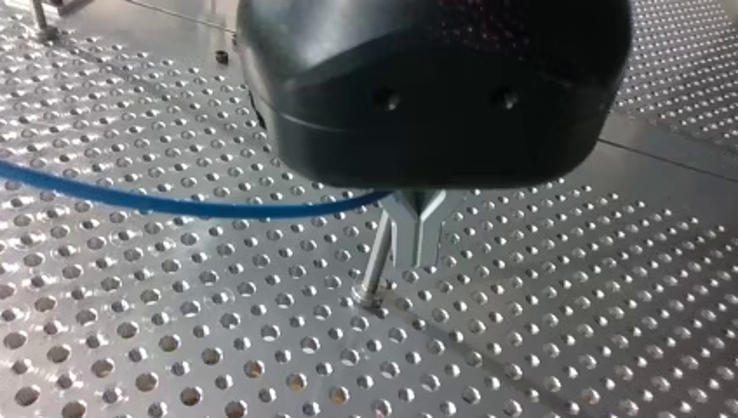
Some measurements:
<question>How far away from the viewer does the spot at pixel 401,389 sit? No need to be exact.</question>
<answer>25 cm.</answer>
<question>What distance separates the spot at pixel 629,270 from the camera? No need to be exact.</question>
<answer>33 cm.</answer>
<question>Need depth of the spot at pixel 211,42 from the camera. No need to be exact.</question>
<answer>42 cm.</answer>
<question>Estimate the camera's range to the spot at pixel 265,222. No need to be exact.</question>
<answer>31 cm.</answer>
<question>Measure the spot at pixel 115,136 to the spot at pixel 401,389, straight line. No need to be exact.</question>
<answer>24 cm.</answer>
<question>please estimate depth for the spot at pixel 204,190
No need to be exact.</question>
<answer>31 cm.</answer>
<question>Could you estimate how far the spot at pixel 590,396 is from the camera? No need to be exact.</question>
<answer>26 cm.</answer>
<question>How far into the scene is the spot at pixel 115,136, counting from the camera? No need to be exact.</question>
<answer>33 cm.</answer>
